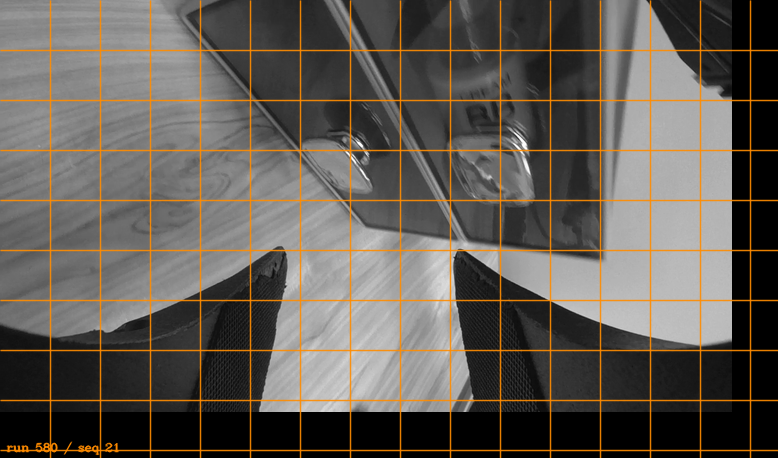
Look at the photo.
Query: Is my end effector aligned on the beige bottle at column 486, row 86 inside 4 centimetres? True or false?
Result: false
